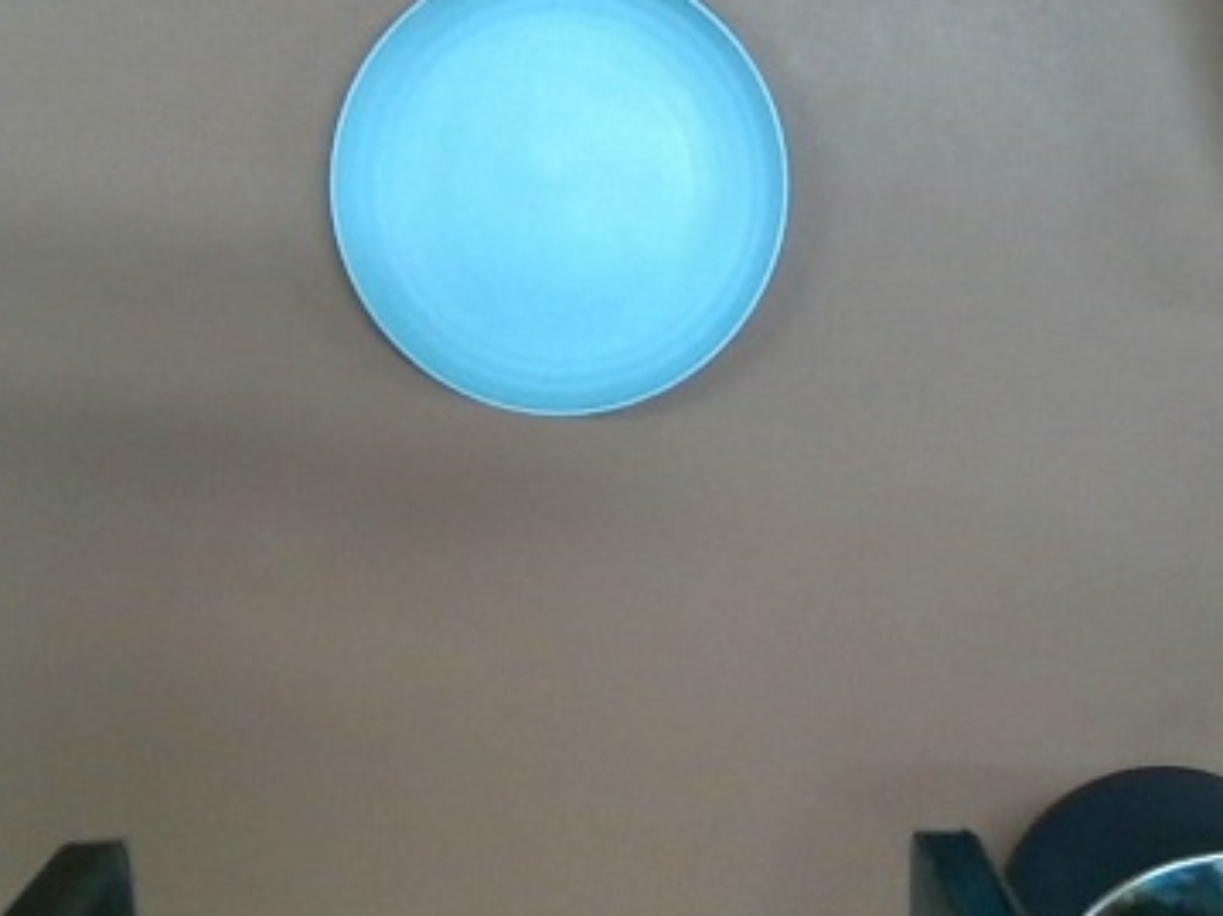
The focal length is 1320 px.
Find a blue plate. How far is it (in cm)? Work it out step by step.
Position in the image: (556, 144)
Opposite edges: (332, 185), (785, 185)
Span in the image = 785 - 332 = 453 px
Actual span ≈ 20.1 cm
Depth = focal length × actual span / span in the image = 1320 × 20.1 / 453 = 58.6 cm
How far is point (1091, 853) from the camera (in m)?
0.591
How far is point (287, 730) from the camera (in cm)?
64.1
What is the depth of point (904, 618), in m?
0.625
